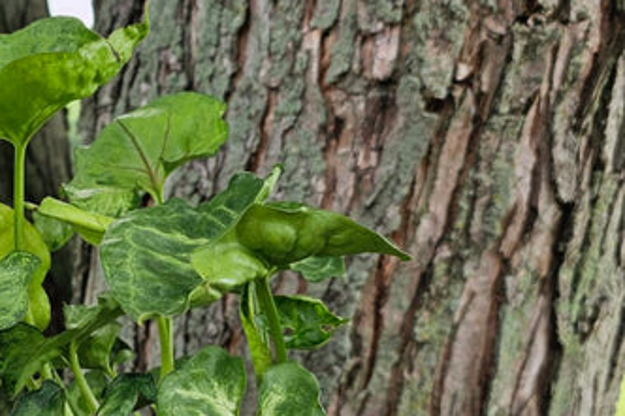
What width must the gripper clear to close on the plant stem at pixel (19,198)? 0.5 centimeters.
